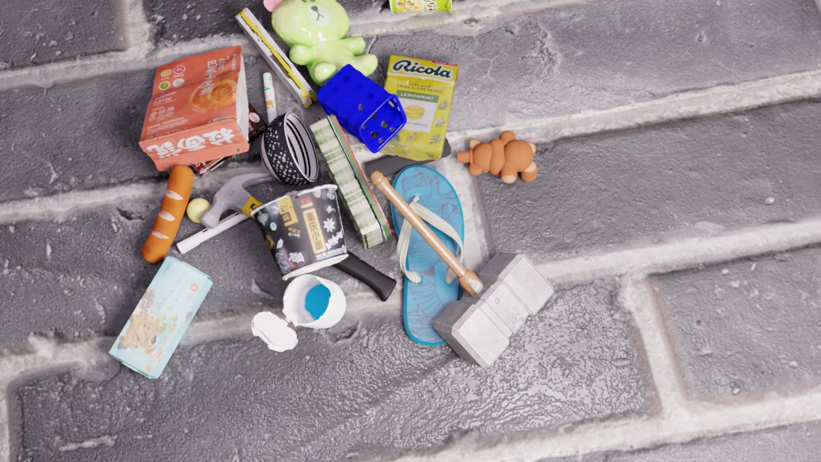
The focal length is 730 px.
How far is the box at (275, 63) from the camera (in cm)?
126.4
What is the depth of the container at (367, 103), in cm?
117.0
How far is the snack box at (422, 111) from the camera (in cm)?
122.6
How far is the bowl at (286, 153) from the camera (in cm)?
118.2
